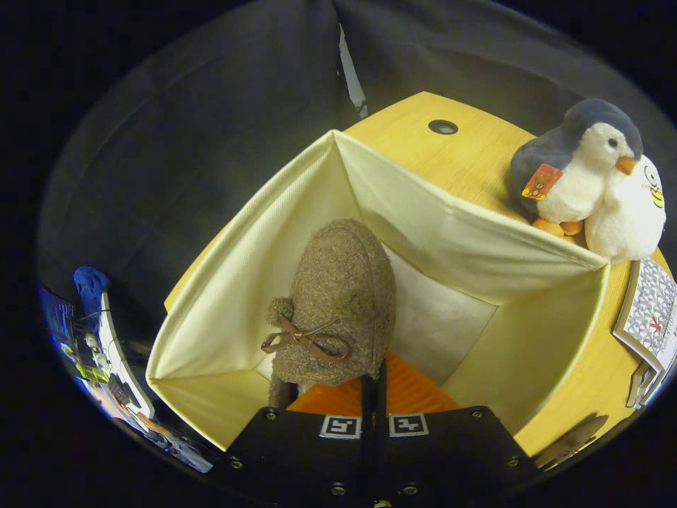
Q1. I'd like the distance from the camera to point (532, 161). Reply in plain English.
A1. The distance between the lens and point (532, 161) is 0.154 m.

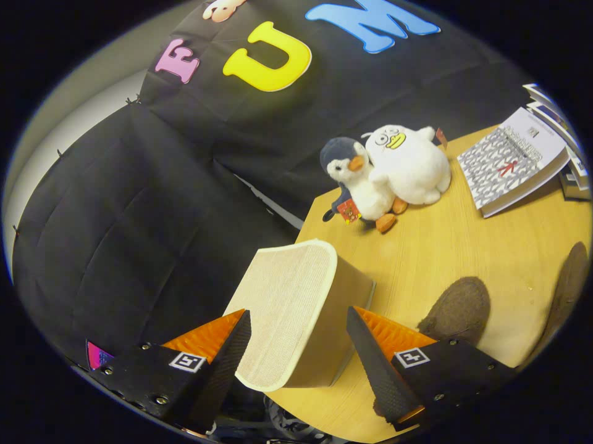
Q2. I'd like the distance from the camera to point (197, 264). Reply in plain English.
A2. The distance between the lens and point (197, 264) is 0.842 m.

